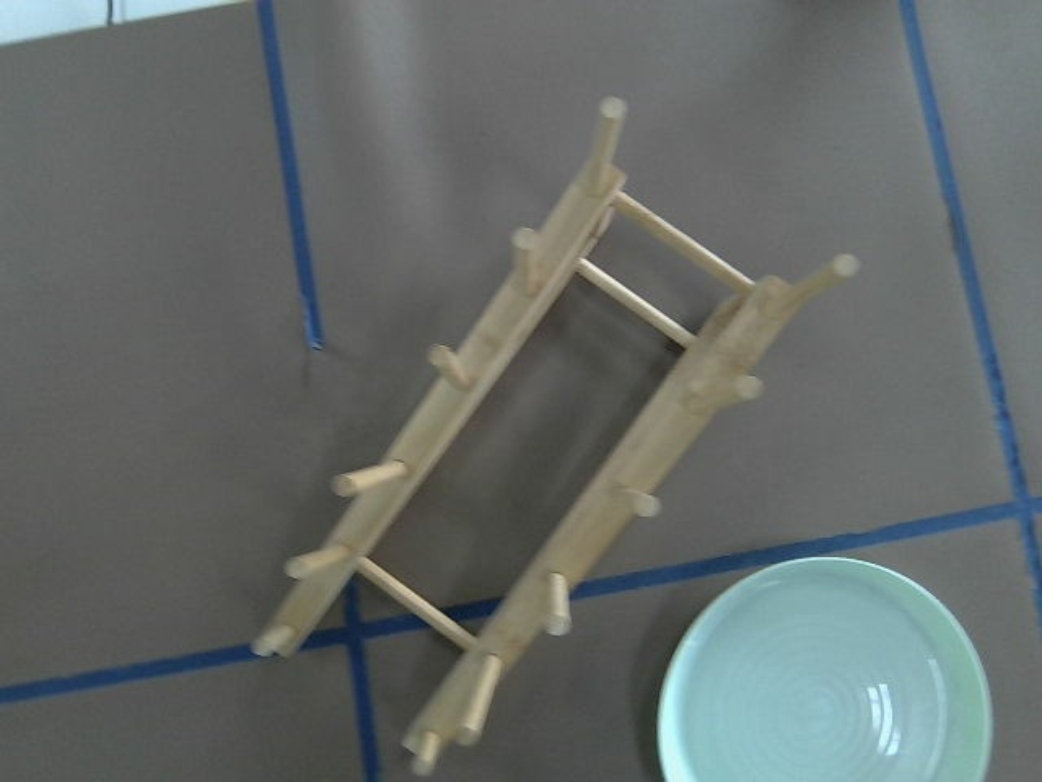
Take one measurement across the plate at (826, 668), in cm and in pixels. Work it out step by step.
Actual span ~ 18.6 cm
Edges: (669, 669), (982, 669)
Apparent span = 982 - 669 = 313 px
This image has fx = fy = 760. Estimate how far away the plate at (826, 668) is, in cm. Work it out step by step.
Distance = focal length * actual span / apparent span = 760 * 18.6 / 313 = 45.2 cm
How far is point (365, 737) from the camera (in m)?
0.47
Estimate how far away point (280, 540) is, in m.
0.48
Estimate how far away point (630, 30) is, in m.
0.51
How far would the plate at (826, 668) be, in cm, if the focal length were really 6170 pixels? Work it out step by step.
Distance = focal length * actual span / apparent span = 6170 * 18.6 / 313 = 366.7 cm
